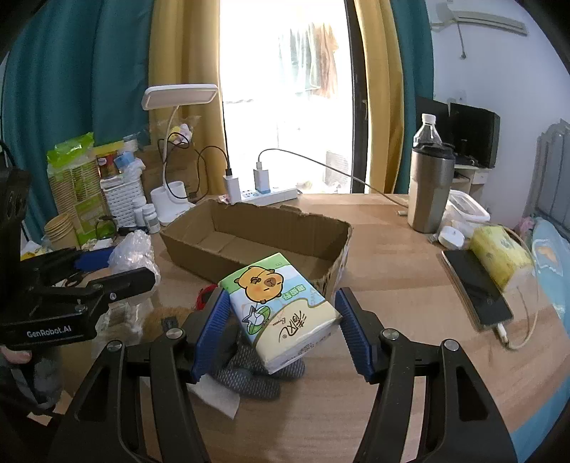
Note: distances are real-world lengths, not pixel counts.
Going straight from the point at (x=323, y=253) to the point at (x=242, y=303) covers 221 mm.
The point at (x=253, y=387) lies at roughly 162 mm from the camera.
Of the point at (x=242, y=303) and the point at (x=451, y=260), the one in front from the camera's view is the point at (x=242, y=303).
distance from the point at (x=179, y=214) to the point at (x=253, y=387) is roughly 433 mm
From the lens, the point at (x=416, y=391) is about 137 mm away.
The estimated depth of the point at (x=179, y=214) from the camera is 485 mm.
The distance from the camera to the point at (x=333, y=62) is 1278 mm.
